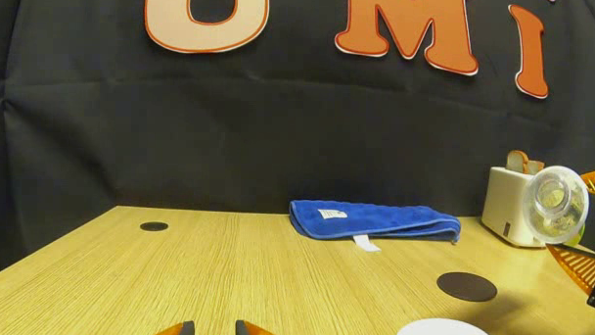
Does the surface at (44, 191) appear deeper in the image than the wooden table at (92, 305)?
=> yes
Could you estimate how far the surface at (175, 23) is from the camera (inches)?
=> 23.8 in
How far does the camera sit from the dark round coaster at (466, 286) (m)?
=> 0.389 m
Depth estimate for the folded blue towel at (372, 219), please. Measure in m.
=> 0.652 m
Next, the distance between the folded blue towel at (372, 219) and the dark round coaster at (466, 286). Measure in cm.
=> 28.9 cm
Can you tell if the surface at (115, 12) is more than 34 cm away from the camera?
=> yes
